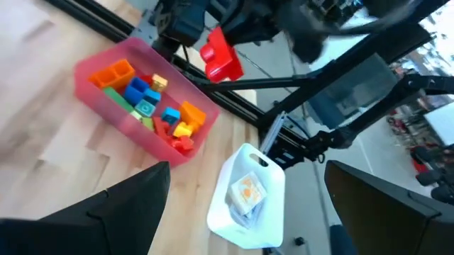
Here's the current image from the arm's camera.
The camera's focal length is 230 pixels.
For the tool tip to get to the small red plastic two-stud brick located at (218, 54), move it two centimetres left, five centimetres up and nineteen centimetres forward.
Horizontally, the blue brick located at (145, 108) is offset from the gripper to the left.
